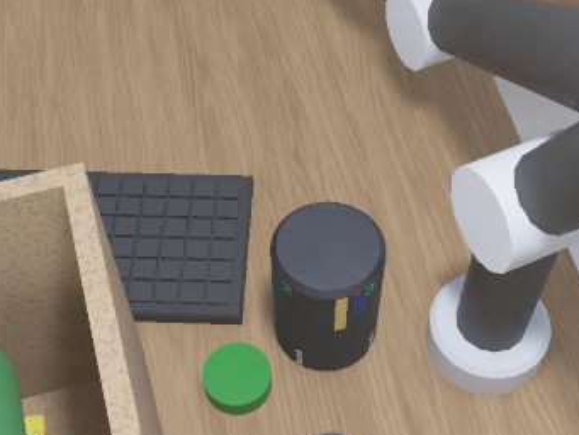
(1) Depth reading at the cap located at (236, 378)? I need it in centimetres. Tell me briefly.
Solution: Somewhere near 62.9 centimeters.
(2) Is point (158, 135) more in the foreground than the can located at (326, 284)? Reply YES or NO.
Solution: NO.
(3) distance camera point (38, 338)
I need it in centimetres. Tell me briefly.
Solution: Depth: 58.1 centimeters.
